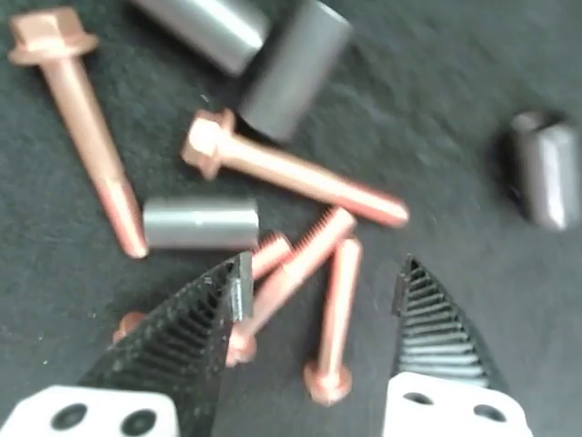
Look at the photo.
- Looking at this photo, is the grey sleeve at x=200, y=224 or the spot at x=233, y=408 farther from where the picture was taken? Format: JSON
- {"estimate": "spot at x=233, y=408"}
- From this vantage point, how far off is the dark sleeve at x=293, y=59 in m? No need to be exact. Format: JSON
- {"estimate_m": 0.10}
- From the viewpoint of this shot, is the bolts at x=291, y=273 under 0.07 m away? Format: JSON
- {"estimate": false}
